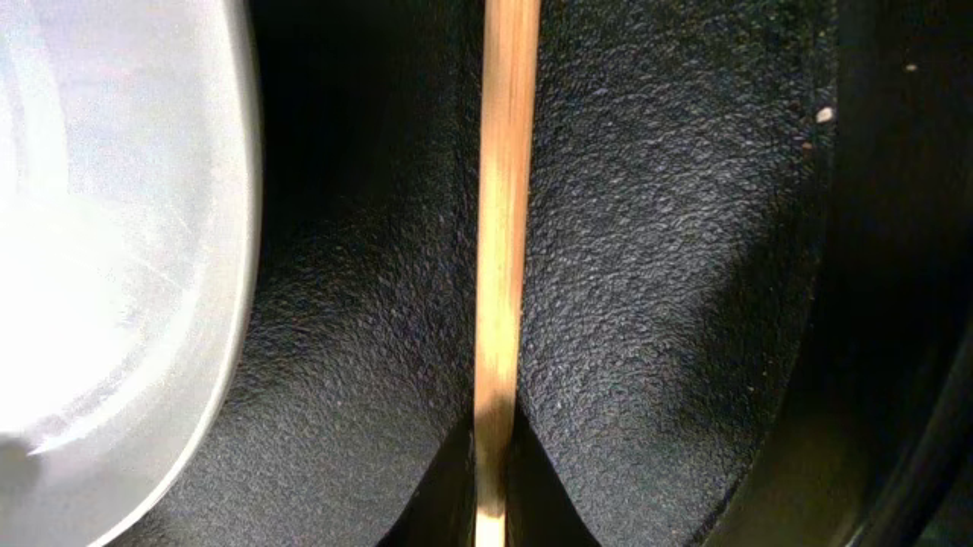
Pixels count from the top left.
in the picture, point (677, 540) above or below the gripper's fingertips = below
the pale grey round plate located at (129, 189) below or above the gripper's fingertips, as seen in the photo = above
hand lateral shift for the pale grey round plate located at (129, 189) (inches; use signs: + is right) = -2.2
